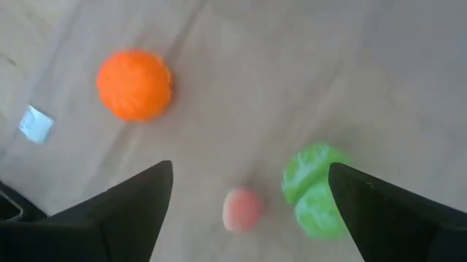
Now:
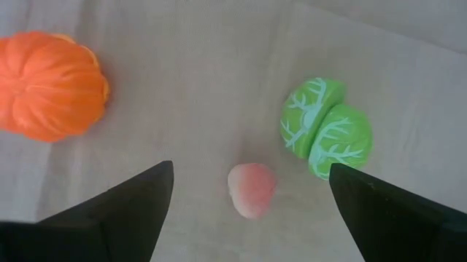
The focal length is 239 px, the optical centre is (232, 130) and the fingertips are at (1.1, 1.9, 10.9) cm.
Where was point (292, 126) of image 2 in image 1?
[288, 175]
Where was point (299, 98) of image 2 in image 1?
[302, 155]
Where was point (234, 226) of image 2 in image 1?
[221, 234]
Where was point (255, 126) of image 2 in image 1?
[267, 162]
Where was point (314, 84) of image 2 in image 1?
[319, 148]
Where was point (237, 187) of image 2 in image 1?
[228, 203]
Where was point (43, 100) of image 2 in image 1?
[128, 95]
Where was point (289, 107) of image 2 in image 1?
[292, 159]
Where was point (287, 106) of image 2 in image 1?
[291, 157]
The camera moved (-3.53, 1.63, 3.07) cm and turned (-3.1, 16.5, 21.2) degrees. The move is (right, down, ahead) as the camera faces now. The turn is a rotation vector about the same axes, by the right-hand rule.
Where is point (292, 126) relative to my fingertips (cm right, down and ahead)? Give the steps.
Match in image 1: (288, 175)
Lens distortion: small
Without the rotation = (288, 175) rotated by (3.1, -16.5, -21.2) degrees = (229, 151)
Shift in x = 229 − 292 = -63 px
Pixels from centre = 229 − 232 = -3 px
Depth = (focal length × move right − pixels from centre × move ahead) / shift = (239 × (-3.53) − (-3) × 3.07) / (-63) = (-843.67 − (-9.21)) / (-63) = -834.46 / (-63) = 13.2 cm
Right of the camera = (x − centre x) × depth / focal length = (292 − 232) × 13.2 / 239 = 3.3 cm
Down from the camera = (y − centre y) × depth / focal length = (126 − 130) × 13.2 / 239 = -0.2 cm
Offset = (right, down, depth) − fingertips = (3.3, -0.2, 13.2) − (1.1, 1.9, 10.9) = (2.2, -2.1, 2.3) cm
Between the fingers? no
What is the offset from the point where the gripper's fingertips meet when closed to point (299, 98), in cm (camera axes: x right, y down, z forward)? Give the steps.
Match in image 1: (302, 155)
Lens distortion: small
Without the rotation = (302, 155) rotated by (3.1, -16.5, -21.2) degrees = (234, 128)
Shift in x = 234 − 299 = -65 px
Pixels from centre = 234 − 232 = 2 px
Depth = (focal length × move right − pixels from centre × move ahead) / shift = (239 × (-3.53) − 2 × 3.07) / (-65) = (-843.67 − 6.14) / (-65) = -849.81 / (-65) = 13.1 cm
Right of the camera = (x − centre x) × depth / focal length = (299 − 232) × 13.1 / 239 = 3.7 cm
Down from the camera = (y − centre y) × depth / focal length = (98 − 130) × 13.1 / 239 = -1.8 cm
Offset = (right, down, depth) − fingertips = (3.7, -1.8, 13.1) − (1.1, 1.9, 10.9) = (2.6, -3.7, 2.2) cm
Between the fingers? no
